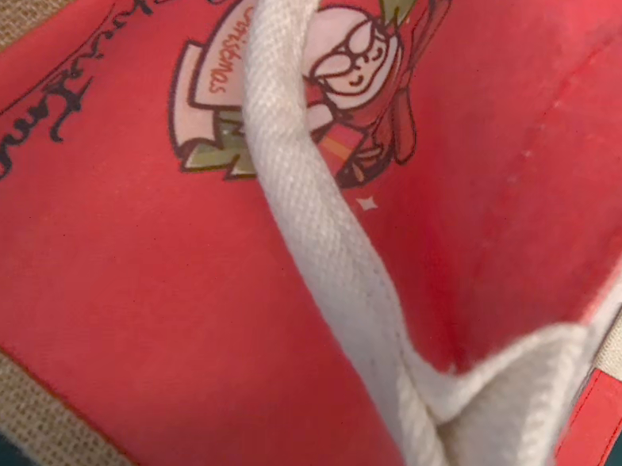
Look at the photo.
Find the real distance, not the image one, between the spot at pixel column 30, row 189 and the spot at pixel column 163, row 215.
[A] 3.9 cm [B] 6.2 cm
A
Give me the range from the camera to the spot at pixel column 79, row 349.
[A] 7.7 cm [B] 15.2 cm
B
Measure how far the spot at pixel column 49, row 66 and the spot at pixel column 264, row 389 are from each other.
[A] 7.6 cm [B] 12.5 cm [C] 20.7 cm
B
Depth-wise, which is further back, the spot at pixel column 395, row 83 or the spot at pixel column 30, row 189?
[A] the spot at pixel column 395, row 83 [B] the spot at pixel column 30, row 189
B
